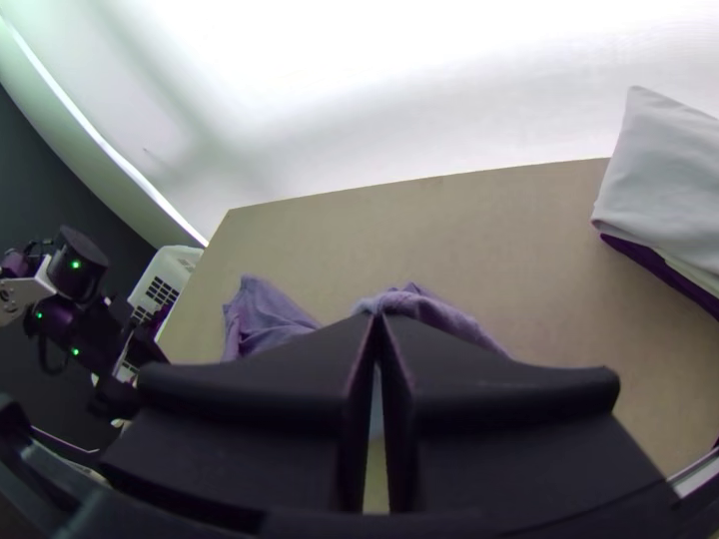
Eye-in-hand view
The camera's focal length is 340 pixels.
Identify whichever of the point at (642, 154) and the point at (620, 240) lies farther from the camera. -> The point at (620, 240)
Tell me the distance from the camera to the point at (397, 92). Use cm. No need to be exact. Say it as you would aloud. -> Forty-eight centimetres
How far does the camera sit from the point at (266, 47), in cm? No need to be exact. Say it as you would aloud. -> Forty-six centimetres
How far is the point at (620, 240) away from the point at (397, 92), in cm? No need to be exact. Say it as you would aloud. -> Thirty-eight centimetres
